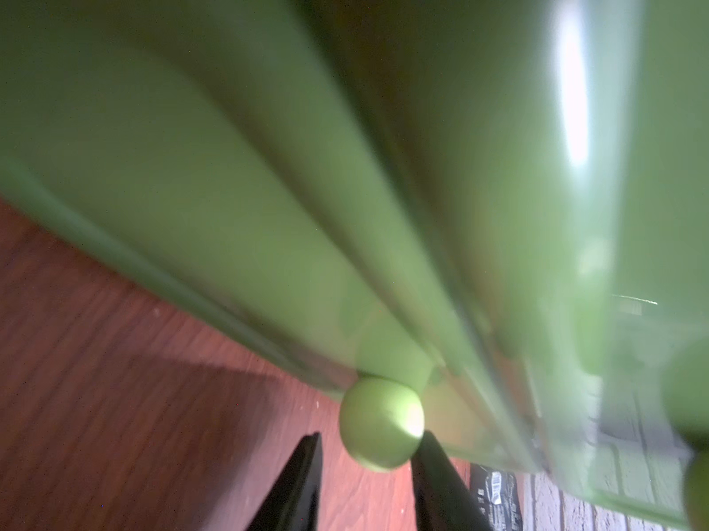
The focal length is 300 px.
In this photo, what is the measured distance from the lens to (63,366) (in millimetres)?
63

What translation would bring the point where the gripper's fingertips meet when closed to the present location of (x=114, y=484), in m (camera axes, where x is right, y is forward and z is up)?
(-0.058, -0.026, 0.006)

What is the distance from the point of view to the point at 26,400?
5.9cm

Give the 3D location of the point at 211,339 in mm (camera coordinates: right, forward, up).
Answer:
(-41, 87, -20)

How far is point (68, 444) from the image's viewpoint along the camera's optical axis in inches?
2.48

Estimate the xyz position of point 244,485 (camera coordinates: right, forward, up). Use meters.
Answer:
(-0.033, 0.092, -0.063)

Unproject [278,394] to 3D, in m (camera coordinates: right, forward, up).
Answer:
(-0.026, 0.104, -0.042)

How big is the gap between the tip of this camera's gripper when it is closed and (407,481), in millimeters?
109

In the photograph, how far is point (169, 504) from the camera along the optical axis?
76 millimetres

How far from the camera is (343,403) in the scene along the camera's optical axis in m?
0.083

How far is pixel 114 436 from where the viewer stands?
69 millimetres

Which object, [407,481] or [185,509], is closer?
[185,509]

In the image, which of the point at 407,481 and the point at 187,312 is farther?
the point at 407,481

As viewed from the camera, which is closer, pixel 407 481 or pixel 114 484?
pixel 114 484

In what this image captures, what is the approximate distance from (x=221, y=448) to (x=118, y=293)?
4.9 centimetres

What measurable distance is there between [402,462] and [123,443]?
6.6cm

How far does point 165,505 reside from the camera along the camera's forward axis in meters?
0.075

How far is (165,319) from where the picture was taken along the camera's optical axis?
79 millimetres

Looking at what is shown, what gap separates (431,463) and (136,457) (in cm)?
7.1

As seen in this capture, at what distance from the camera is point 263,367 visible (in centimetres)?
10.0

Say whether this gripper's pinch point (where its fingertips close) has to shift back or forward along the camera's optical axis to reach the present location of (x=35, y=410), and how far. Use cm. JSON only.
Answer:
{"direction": "back", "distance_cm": 3.5}

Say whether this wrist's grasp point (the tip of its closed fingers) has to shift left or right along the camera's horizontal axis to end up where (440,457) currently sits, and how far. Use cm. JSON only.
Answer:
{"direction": "right", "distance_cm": 1.7}

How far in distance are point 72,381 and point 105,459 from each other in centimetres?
1.8
